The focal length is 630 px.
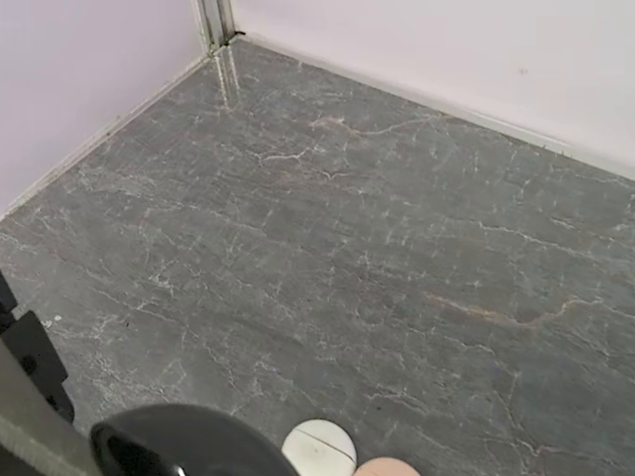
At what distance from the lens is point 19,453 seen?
0.417 feet

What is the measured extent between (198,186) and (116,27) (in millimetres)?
235

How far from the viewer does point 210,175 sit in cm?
64.5

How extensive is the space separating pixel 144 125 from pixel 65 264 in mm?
204

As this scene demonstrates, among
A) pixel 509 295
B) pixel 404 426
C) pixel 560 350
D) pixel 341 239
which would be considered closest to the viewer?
pixel 404 426

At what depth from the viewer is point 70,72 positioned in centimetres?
68.6

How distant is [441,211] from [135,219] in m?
0.29

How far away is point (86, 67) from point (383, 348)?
18.30 inches

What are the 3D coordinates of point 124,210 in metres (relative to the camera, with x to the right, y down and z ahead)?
(-0.201, -0.027, 0.619)

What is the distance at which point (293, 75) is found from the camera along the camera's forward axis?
74.5 cm

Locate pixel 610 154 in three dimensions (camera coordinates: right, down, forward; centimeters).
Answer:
(24.6, -6.7, 62.1)

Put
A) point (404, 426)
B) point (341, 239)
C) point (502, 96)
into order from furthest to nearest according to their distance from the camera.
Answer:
point (502, 96) → point (341, 239) → point (404, 426)

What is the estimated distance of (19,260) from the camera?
0.58 metres

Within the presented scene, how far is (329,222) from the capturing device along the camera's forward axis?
0.59m

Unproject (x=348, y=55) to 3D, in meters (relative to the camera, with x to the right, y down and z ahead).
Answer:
(0.028, -0.199, 0.764)

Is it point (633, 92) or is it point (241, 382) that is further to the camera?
point (633, 92)

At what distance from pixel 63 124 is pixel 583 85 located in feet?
1.74

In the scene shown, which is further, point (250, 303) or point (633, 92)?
point (633, 92)

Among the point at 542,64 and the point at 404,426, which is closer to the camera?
the point at 404,426

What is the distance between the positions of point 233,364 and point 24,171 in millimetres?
369

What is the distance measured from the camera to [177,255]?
22.64 inches

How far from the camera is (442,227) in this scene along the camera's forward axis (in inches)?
22.51

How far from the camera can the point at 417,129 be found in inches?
25.96
